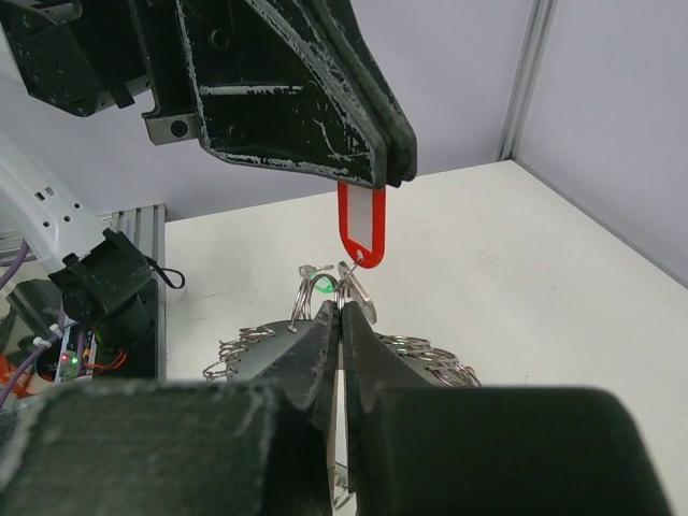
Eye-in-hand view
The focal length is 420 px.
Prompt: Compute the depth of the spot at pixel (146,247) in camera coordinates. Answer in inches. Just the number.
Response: 26.3

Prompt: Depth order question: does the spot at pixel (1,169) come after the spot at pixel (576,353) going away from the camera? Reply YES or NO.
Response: NO.

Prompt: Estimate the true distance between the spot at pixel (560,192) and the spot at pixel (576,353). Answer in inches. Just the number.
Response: 15.6

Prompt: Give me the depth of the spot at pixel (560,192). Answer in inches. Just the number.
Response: 31.2

